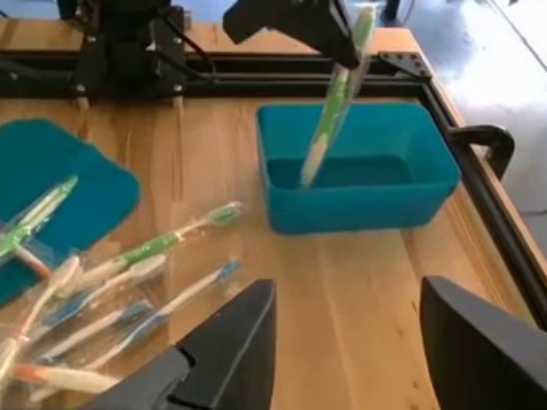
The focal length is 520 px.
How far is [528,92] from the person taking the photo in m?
2.341

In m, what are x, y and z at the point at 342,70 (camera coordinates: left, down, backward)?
(-0.057, -0.110, -0.424)

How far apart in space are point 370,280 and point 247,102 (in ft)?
0.943

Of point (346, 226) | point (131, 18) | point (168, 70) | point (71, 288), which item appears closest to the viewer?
point (71, 288)

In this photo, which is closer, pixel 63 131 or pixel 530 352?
pixel 530 352

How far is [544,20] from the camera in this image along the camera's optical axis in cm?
288.4

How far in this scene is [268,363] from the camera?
0.092 m

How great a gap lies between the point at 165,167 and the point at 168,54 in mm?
160

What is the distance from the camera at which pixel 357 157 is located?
0.594 m

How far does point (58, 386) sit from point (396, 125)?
16.15 inches

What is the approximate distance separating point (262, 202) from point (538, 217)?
1563mm

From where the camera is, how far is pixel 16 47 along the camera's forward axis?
68.1cm

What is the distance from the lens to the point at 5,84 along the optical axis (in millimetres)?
604

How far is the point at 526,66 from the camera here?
8.227ft

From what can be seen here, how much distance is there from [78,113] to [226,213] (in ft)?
0.763

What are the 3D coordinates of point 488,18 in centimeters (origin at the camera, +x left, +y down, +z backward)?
(-119.9, -104.0, -283.4)

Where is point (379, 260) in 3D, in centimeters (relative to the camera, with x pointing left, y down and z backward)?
(-10.2, 5.3, -49.3)

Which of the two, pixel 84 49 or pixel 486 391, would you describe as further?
pixel 84 49

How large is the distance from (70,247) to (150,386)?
0.441 meters

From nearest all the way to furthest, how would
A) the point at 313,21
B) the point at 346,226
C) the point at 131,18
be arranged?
the point at 313,21 → the point at 346,226 → the point at 131,18

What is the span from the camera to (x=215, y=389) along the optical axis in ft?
0.204

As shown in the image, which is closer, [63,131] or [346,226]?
[346,226]

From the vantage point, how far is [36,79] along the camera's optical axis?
0.606m
